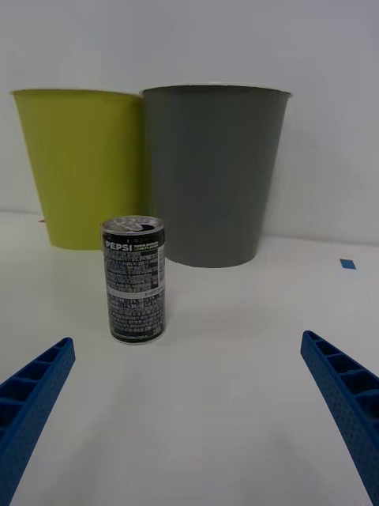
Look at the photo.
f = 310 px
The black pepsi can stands 10.4 cm high.
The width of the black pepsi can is 4.9 cm.
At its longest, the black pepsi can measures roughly 11.1 cm.
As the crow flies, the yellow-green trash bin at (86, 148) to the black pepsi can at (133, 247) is 25.6 cm.
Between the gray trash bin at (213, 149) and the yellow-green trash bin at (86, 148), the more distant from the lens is the yellow-green trash bin.
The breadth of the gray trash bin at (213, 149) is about 16.3 cm.
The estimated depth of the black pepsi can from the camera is 24.0 cm.
